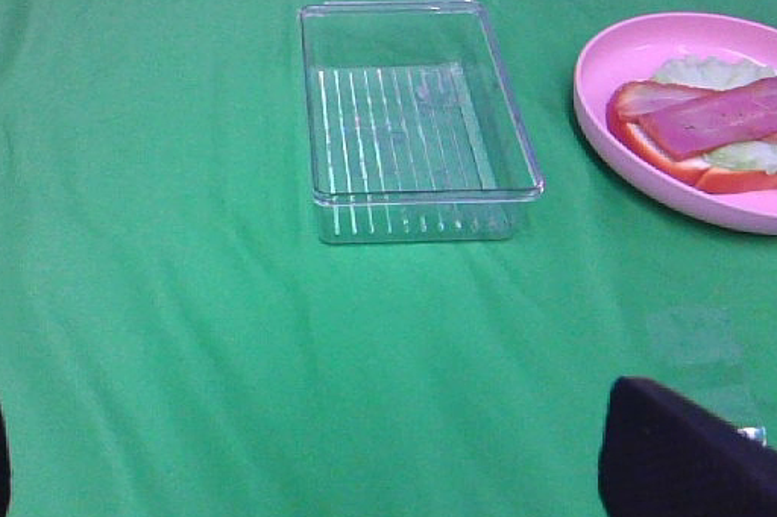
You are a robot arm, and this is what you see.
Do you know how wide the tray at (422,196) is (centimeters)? 14.2 centimetres
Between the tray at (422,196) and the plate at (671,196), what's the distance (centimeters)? 16.3 centimetres
